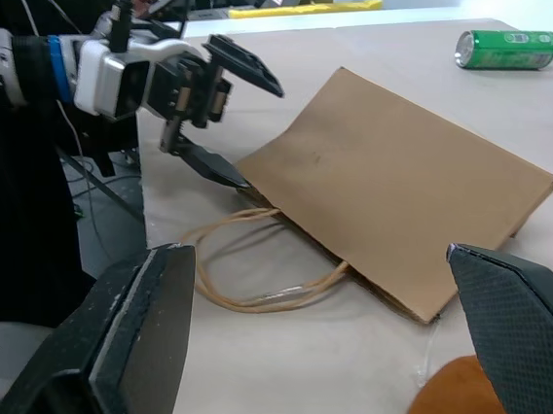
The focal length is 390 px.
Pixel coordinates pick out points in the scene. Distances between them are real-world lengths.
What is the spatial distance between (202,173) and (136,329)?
261mm

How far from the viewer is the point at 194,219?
0.324 metres

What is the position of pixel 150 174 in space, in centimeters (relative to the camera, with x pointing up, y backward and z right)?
(3.1, -36.7, -12.0)

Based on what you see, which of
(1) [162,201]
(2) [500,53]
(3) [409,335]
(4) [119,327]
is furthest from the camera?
(2) [500,53]

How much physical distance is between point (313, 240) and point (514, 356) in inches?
9.07

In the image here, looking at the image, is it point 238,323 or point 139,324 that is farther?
point 238,323

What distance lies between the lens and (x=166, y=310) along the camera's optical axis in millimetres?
74

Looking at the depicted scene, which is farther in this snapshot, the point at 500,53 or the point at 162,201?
the point at 500,53

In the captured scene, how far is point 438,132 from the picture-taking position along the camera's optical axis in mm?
305

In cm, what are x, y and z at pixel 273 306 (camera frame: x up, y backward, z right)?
(-6.7, -25.2, -0.2)

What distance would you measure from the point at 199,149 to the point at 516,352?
0.284 m

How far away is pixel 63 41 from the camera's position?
0.301 meters

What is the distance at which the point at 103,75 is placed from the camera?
0.871ft

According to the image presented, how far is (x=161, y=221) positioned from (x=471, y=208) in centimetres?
24.0

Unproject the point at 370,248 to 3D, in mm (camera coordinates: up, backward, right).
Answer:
(-29, -269, 67)

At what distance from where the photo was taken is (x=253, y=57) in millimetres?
277

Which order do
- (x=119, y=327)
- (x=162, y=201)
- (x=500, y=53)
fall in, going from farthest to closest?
(x=500, y=53), (x=162, y=201), (x=119, y=327)

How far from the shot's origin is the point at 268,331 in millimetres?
239

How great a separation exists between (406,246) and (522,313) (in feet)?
0.643

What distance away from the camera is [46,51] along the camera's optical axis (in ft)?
0.979

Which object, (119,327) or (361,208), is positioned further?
(361,208)

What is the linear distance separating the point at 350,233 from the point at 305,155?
0.085 metres

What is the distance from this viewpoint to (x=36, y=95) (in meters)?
0.311
